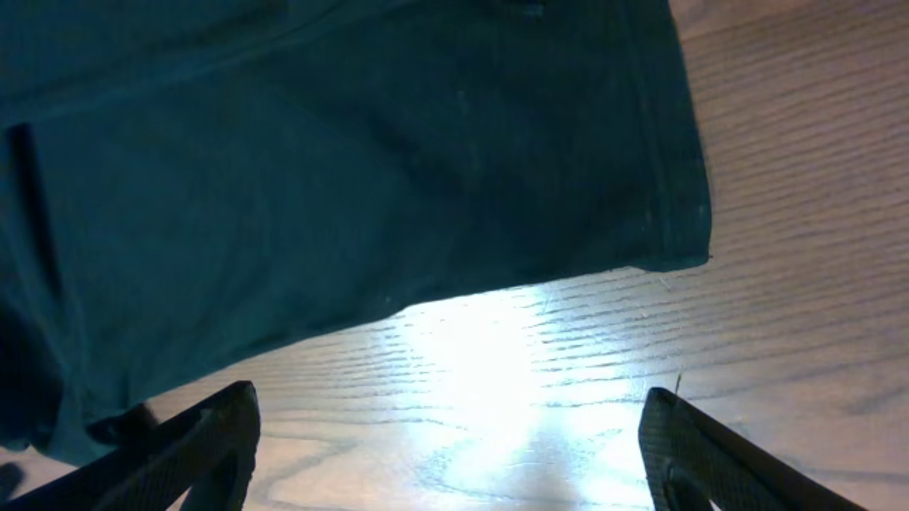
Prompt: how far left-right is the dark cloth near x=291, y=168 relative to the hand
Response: Left by 8.0 cm.

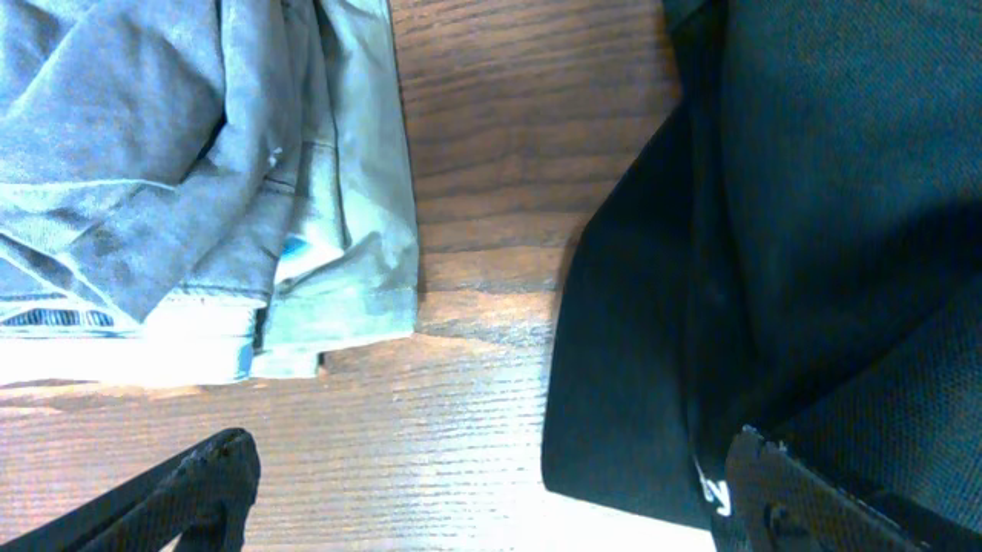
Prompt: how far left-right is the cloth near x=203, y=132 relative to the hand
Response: Left by 7.5 cm.

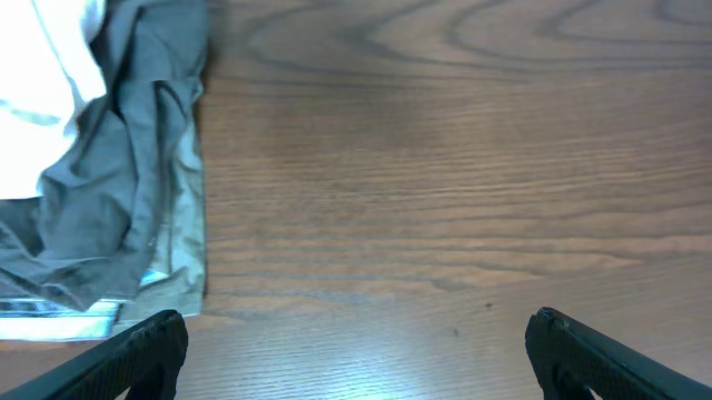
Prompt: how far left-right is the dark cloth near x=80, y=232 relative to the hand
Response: Left by 16.3 cm.

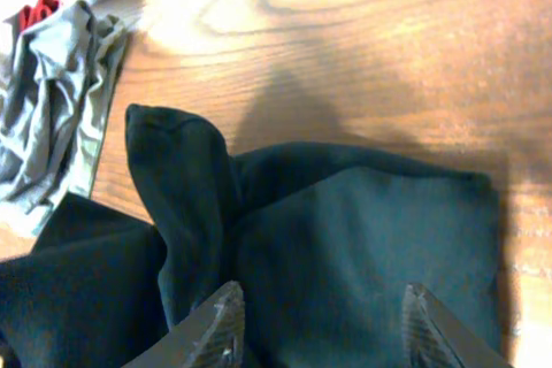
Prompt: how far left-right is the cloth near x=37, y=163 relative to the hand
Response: Left by 31.6 cm.

